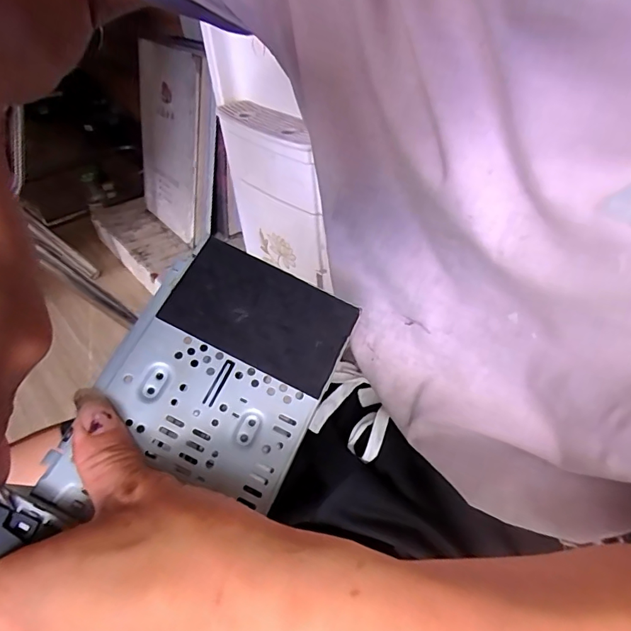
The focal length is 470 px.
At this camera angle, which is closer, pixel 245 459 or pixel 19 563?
pixel 19 563

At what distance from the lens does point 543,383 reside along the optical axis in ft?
0.851

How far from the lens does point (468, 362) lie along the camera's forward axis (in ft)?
0.976

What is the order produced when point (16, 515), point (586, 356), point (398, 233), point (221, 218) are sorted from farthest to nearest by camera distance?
1. point (221, 218)
2. point (398, 233)
3. point (586, 356)
4. point (16, 515)

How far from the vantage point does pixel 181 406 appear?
0.733 ft

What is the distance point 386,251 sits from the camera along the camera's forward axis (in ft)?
0.992

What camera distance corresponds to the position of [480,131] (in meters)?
0.194

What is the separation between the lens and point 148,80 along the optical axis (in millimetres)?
1064

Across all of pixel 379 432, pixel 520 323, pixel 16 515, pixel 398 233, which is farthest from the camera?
pixel 379 432

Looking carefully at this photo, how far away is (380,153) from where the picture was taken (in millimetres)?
276

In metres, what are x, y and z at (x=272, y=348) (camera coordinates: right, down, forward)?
(-0.022, 0.017, 0.240)

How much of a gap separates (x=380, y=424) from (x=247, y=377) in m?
0.141

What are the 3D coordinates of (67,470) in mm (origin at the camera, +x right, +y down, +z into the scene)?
(-111, 69, 208)

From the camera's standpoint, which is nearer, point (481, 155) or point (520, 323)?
point (481, 155)

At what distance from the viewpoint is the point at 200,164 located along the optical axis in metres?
1.018

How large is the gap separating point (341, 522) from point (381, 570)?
0.197 meters

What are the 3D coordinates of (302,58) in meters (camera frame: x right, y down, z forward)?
(-0.007, -0.149, 0.270)

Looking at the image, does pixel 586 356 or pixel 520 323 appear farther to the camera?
pixel 520 323

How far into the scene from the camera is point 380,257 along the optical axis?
12.07 inches

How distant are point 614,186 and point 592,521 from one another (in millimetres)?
183

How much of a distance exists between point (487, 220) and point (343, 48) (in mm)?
130

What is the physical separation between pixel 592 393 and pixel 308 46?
0.239 meters

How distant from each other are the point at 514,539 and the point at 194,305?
0.241 m
